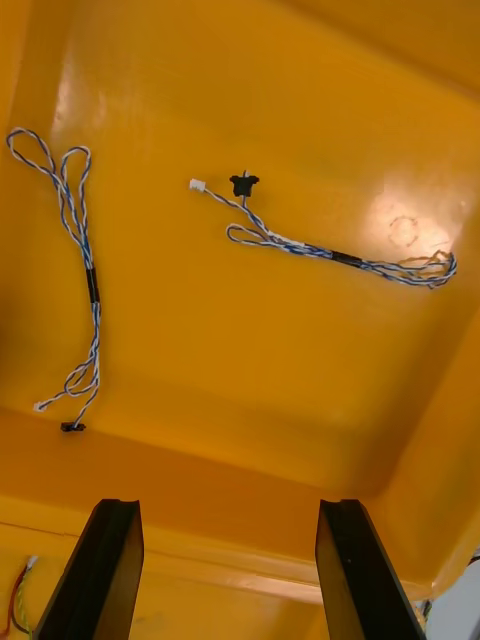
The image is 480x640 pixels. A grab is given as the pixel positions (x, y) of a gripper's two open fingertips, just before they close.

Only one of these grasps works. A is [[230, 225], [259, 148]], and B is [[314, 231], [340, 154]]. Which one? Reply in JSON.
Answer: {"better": "A", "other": "misses"}

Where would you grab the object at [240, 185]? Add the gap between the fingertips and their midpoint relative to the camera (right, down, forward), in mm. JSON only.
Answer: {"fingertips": [[241, 155], [241, 216]], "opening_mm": 32, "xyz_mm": [6, -73, 216]}

